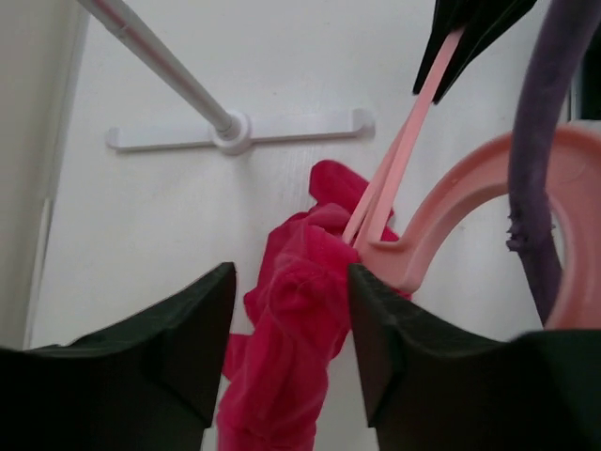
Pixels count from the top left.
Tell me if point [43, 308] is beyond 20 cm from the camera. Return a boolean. true
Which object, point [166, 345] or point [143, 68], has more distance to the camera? point [143, 68]
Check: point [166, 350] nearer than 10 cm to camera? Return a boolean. true
